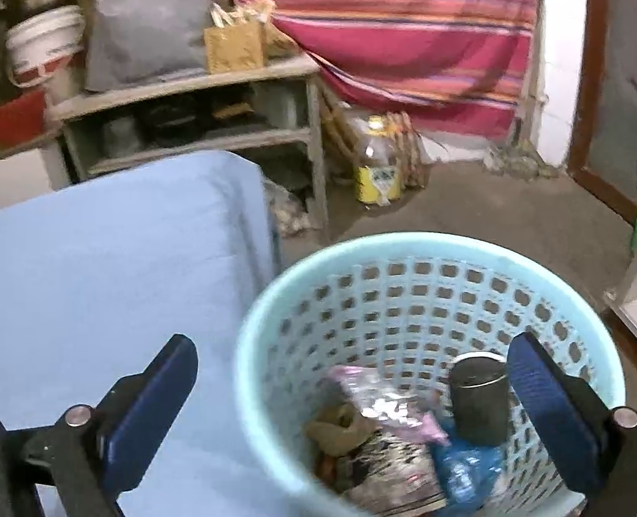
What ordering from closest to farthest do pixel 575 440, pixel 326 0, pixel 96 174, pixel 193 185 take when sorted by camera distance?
1. pixel 575 440
2. pixel 193 185
3. pixel 96 174
4. pixel 326 0

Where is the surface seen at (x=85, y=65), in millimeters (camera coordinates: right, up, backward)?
(-819, 638, -993)

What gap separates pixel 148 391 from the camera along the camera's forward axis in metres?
0.08

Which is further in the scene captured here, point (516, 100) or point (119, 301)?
point (516, 100)

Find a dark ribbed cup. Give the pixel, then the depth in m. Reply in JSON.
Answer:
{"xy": [479, 397], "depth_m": 0.281}

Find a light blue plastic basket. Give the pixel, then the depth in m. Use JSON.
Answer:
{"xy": [410, 244], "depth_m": 0.311}

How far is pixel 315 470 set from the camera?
321 mm

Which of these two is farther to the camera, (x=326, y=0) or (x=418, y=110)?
(x=418, y=110)

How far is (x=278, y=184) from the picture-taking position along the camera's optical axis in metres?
1.24

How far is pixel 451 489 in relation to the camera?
0.26 m

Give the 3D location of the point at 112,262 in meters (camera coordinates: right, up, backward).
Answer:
(-0.215, -0.007, -0.353)

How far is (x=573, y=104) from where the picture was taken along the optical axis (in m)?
1.28

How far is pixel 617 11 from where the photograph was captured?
858mm

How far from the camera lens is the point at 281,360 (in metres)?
0.27

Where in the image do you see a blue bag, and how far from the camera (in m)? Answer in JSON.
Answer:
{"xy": [462, 473], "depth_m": 0.265}

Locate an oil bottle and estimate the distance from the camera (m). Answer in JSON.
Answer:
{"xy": [378, 167], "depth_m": 1.228}

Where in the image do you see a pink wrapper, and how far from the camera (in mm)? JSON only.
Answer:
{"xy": [386, 403], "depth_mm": 310}

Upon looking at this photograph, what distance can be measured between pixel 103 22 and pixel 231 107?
496mm

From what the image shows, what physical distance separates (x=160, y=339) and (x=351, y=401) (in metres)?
0.17

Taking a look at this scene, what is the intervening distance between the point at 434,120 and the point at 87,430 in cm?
157.3

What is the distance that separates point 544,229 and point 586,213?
0.881 ft

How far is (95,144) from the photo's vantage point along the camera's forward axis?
1.00 metres

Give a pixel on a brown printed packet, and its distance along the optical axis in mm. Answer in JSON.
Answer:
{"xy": [398, 473], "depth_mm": 283}
